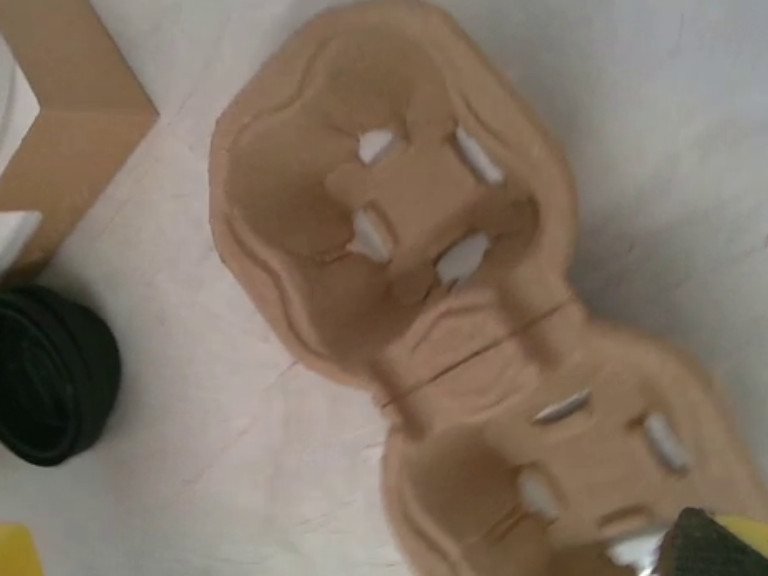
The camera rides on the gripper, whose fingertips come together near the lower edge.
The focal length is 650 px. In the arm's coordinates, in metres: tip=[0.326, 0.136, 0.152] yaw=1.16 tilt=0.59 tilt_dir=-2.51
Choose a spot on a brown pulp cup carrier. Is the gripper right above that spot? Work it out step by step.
Brown pulp cup carrier: at (395, 221)
Going straight down, the gripper lands at: (540, 378)
Error right in the image ~ -0.063 m
Error up in the image ~ 0.040 m
Image right, in the arm's axes = (cos(yaw), sin(yaw)) = (cos(1.16), sin(1.16)) = (0.399, 0.917)
Image up, in the arm's axes = (-sin(yaw), cos(yaw)) = (-0.917, 0.399)
Move = error right * image right + error up * image up = -0.063 * (0.399, 0.917) + 0.040 * (-0.917, 0.399) = (-0.062, -0.042) m
Target = tip + move = (0.326, 0.136) + (-0.062, -0.042) = (0.264, 0.094) m
Distance to move = sqrt((-0.062)**2 + (-0.042)**2) = 0.075 m
Lined up (within 0.02 m)? 0.075 >= 0.02, so no
